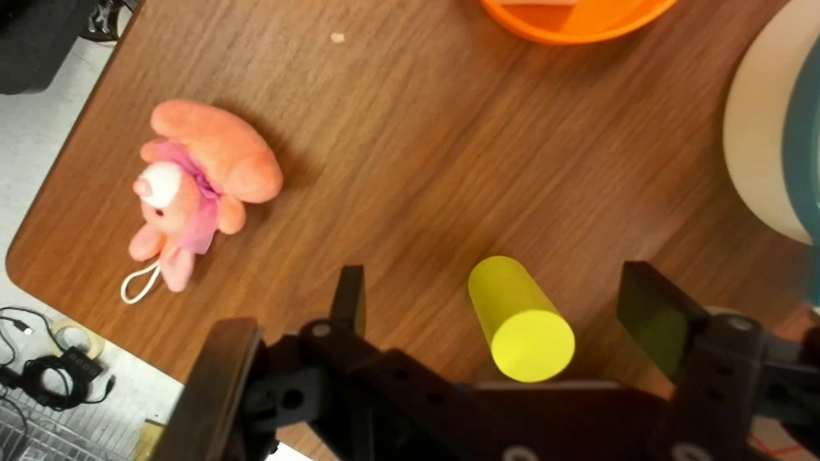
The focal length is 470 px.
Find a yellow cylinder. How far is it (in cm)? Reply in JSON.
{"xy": [528, 331], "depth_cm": 16.4}
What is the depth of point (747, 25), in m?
0.198
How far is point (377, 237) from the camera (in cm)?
22.5
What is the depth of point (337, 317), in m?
0.122
